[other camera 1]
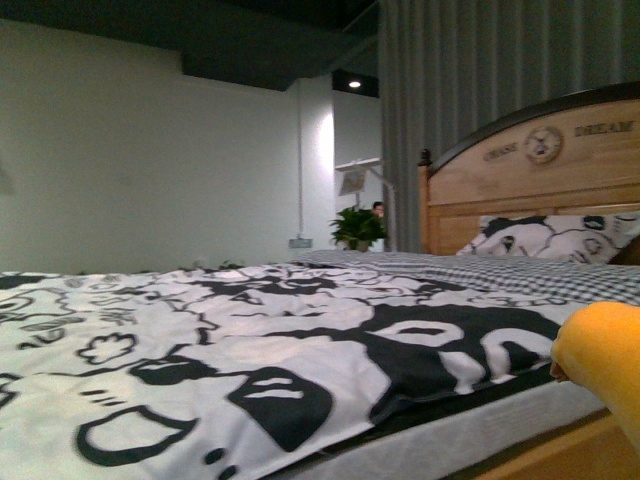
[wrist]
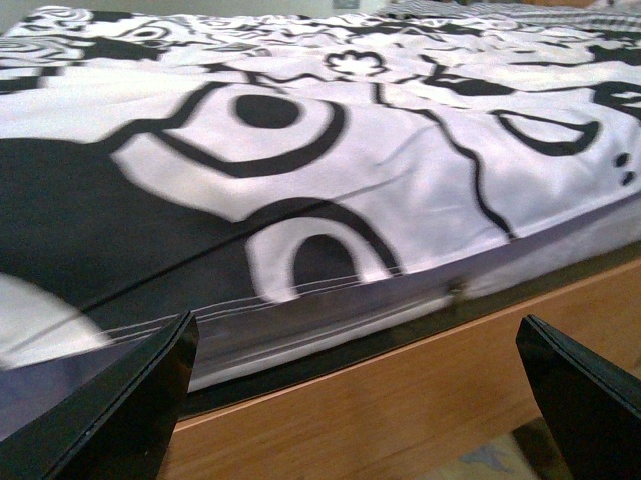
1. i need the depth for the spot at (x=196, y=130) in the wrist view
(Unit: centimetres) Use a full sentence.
The distance from the camera to the spot at (x=196, y=130) in the wrist view is 18 cm.
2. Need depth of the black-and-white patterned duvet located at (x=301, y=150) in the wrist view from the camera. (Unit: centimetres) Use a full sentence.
Looking through the camera, the black-and-white patterned duvet located at (x=301, y=150) in the wrist view is about 18 cm away.
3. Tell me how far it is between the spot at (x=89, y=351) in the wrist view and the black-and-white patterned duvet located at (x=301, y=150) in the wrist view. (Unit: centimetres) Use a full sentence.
The distance of the spot at (x=89, y=351) in the wrist view from the black-and-white patterned duvet located at (x=301, y=150) in the wrist view is about 11 cm.
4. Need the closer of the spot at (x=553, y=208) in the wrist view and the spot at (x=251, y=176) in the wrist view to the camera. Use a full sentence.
Looking at the spot at (x=553, y=208) in the wrist view and the spot at (x=251, y=176) in the wrist view, what sits nearer the lens is the spot at (x=251, y=176) in the wrist view.
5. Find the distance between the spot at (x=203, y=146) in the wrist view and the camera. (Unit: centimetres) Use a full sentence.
From the look of it, the spot at (x=203, y=146) in the wrist view is 17 cm from the camera.
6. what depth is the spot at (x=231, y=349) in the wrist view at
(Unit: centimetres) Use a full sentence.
The distance from the camera to the spot at (x=231, y=349) in the wrist view comes out to 18 cm.
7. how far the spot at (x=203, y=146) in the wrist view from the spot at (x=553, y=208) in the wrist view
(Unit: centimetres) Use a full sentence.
Taking depth into account, the spot at (x=203, y=146) in the wrist view and the spot at (x=553, y=208) in the wrist view are 19 cm apart.
